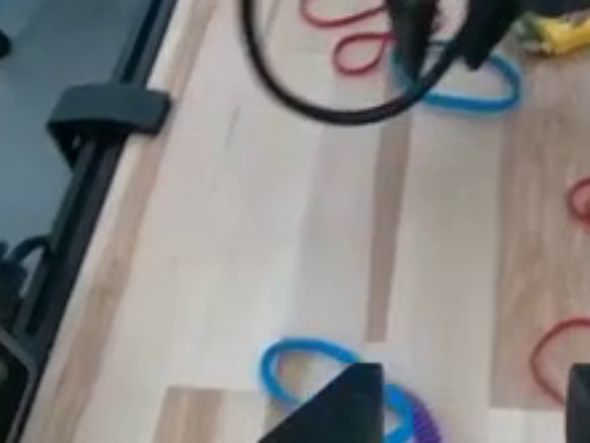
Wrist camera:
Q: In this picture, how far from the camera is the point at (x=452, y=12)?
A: Depth: 0.467 m.
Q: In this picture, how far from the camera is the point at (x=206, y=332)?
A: Depth: 0.375 m.
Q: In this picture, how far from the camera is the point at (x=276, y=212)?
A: Depth: 0.408 m.
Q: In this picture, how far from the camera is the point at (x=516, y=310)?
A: Depth: 0.355 m.
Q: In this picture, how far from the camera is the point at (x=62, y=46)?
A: Depth: 1.857 m.
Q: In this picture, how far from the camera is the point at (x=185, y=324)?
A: Depth: 0.378 m.
